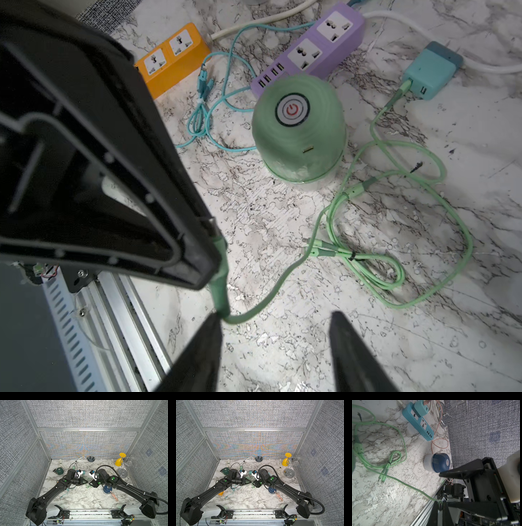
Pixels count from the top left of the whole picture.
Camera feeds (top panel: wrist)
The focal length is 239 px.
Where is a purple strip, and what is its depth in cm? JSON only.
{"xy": [328, 40], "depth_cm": 30.4}
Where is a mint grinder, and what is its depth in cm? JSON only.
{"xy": [299, 128], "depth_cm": 19.4}
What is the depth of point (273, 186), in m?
0.310
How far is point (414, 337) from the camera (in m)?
0.235
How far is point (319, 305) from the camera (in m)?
0.263
